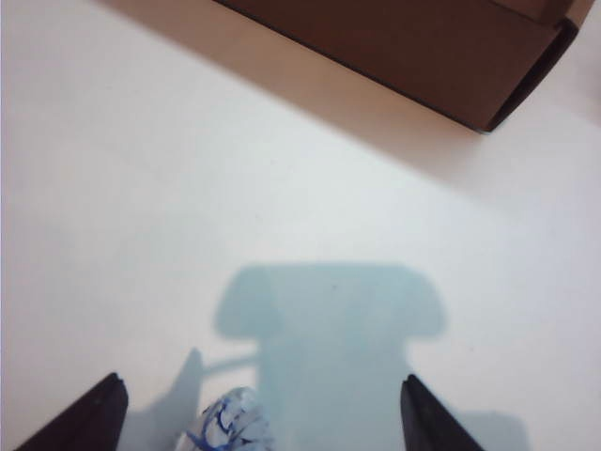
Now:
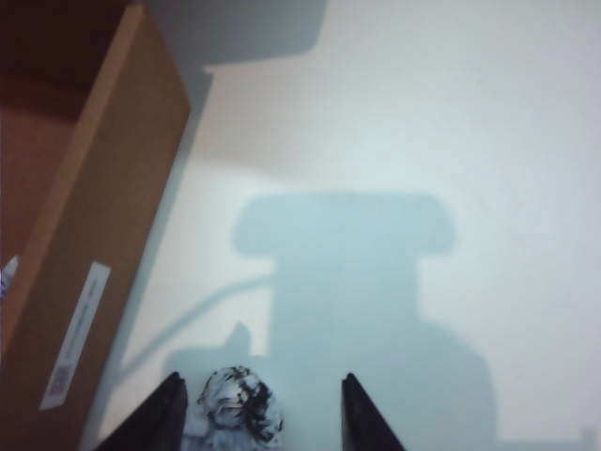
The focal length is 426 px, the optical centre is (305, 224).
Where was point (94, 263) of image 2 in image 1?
out of view
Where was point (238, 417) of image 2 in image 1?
out of view
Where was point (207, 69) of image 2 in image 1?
out of view
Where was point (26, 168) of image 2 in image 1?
out of view
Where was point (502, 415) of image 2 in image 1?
out of view
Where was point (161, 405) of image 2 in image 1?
on the gripper
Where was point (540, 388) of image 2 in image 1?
out of view
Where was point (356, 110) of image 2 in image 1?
out of view
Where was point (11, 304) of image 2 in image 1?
out of view
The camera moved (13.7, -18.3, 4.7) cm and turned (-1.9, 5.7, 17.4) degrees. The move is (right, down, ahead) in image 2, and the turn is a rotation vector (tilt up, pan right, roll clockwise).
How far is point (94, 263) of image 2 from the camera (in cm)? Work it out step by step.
In image 1: out of view, so can't triangulate
Depth by eye ≈ 13.3 cm
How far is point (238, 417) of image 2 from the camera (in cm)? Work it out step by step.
In image 1: out of view, so can't triangulate
Depth by eye ≈ 13.4 cm
